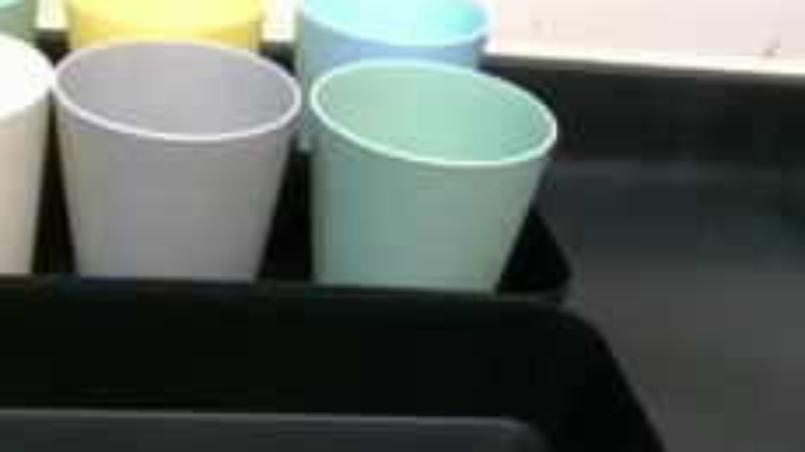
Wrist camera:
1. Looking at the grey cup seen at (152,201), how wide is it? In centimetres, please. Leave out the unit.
6.6
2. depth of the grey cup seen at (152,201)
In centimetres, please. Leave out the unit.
32.6
